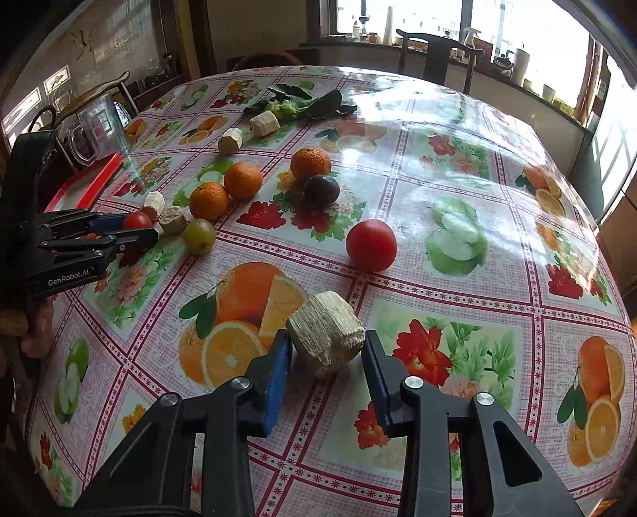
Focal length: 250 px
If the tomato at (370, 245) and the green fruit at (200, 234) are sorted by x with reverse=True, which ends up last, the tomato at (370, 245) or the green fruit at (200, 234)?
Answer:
The green fruit
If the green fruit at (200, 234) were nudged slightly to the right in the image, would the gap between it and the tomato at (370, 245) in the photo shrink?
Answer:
Yes
